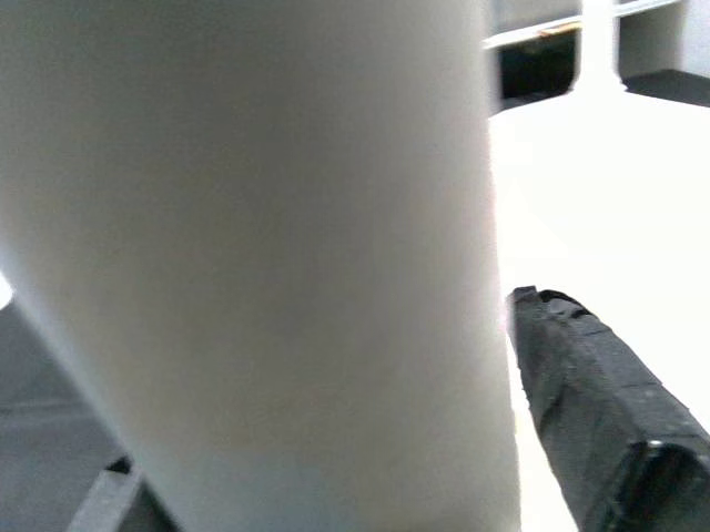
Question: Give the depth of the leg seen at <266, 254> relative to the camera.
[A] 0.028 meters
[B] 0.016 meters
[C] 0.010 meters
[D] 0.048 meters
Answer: D

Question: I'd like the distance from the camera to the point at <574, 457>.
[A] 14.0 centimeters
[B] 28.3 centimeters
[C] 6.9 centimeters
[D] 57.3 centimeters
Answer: C

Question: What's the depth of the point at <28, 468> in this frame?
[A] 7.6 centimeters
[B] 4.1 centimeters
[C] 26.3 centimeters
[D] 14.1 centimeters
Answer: C

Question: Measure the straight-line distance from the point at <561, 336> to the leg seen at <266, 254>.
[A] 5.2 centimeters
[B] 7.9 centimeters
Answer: A

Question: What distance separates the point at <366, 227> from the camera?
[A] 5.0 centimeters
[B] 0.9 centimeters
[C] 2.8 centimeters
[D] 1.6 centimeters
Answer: A

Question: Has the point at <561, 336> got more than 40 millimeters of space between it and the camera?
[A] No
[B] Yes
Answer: B

